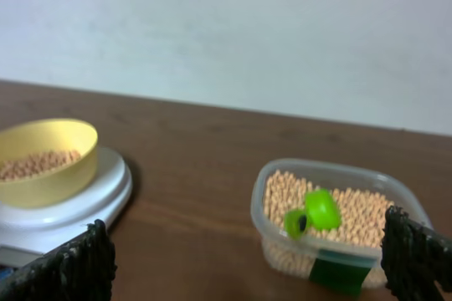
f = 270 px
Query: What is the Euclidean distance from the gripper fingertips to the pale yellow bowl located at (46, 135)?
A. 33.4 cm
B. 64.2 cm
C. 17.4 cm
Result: A. 33.4 cm
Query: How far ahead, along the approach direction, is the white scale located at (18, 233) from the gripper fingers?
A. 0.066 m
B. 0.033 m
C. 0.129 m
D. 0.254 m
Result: C. 0.129 m
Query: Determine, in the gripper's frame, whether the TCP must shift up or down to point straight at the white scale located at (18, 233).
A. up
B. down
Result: B. down
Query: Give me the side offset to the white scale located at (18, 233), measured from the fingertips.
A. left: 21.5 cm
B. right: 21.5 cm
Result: A. left: 21.5 cm
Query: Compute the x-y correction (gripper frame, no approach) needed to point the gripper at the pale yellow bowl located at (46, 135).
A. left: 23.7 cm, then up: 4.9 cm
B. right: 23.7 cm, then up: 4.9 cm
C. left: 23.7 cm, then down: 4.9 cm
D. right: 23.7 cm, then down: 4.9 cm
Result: C. left: 23.7 cm, then down: 4.9 cm
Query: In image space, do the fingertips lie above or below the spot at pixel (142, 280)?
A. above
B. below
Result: A. above
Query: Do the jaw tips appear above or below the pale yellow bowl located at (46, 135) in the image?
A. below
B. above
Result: A. below
